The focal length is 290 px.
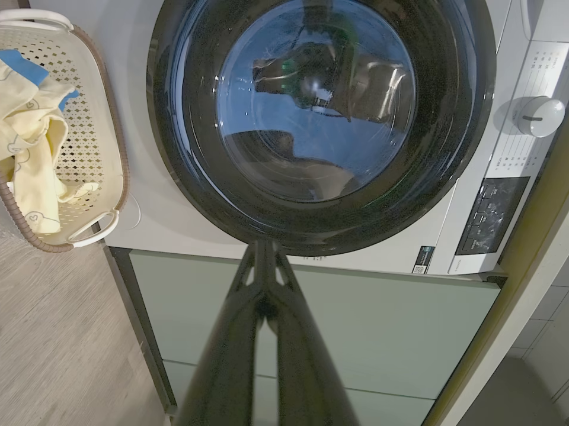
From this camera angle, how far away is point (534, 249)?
487 mm

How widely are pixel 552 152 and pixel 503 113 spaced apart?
126 mm

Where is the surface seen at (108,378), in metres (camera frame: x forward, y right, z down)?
(0.720, -0.459, 0.433)

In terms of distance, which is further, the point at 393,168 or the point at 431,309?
the point at 431,309

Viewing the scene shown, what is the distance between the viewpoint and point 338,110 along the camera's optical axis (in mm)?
460

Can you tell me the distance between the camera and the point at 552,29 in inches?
14.43

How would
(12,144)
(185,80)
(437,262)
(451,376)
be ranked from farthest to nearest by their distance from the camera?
1. (451,376)
2. (437,262)
3. (185,80)
4. (12,144)

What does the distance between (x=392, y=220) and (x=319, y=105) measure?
21.9 centimetres

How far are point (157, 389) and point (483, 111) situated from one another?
3.955 feet

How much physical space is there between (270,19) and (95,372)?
2.759 ft

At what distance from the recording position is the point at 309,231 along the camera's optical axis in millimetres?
506

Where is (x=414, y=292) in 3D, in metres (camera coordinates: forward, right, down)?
(0.581, 0.252, 0.155)

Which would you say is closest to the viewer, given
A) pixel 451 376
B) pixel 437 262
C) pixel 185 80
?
pixel 185 80

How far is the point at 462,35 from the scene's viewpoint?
1.164ft

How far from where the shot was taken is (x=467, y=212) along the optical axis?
1.605 feet

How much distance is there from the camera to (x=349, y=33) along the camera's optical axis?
40.3 centimetres

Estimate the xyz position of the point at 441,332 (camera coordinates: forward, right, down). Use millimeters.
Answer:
(623, 327, 250)

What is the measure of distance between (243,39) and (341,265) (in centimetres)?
42.6

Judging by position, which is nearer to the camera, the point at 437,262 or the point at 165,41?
the point at 165,41

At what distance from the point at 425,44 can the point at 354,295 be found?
455 mm

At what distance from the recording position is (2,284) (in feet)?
1.391

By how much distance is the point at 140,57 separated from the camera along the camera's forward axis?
427mm

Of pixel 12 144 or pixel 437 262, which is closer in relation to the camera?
pixel 12 144
